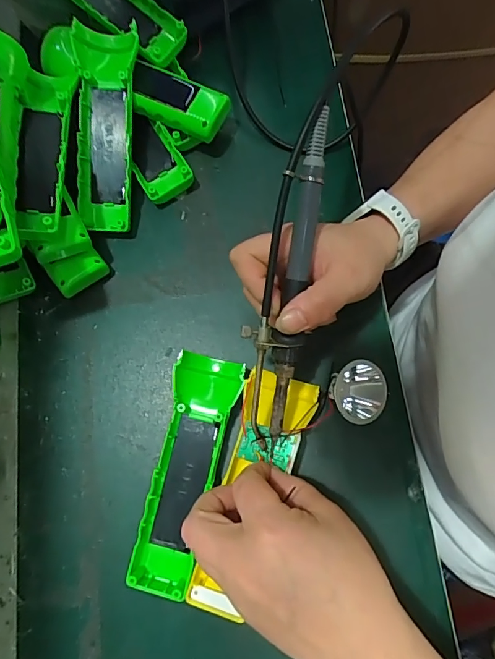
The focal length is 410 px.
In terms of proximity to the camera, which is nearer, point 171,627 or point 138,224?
point 171,627

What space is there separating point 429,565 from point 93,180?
0.393 meters

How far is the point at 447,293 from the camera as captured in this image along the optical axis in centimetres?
25.3

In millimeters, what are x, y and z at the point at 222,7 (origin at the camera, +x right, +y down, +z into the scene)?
(-22, -285, 366)

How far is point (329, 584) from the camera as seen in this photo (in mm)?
194

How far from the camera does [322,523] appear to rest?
0.703ft

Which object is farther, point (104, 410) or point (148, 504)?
point (104, 410)

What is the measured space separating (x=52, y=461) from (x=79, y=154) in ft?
0.809

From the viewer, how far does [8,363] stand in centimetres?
33.5

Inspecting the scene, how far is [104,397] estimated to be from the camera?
12.81 inches

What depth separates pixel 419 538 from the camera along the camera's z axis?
0.292 meters

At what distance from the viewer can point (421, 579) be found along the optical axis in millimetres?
282

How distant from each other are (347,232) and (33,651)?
0.361m

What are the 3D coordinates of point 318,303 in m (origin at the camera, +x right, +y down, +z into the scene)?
(0.041, -0.015, 0.239)

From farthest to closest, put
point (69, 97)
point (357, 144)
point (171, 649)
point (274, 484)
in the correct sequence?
1. point (357, 144)
2. point (69, 97)
3. point (171, 649)
4. point (274, 484)

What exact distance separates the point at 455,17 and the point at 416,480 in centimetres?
85.8

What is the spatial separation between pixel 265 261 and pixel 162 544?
21.2 centimetres

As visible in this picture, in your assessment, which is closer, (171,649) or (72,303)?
(171,649)

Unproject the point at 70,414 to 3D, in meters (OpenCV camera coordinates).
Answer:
(-0.138, 0.066, 0.324)

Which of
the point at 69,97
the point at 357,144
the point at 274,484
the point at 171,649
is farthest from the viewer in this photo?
the point at 357,144

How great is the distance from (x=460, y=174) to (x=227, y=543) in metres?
0.303

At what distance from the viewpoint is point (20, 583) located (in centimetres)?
29.7

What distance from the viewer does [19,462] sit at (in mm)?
316
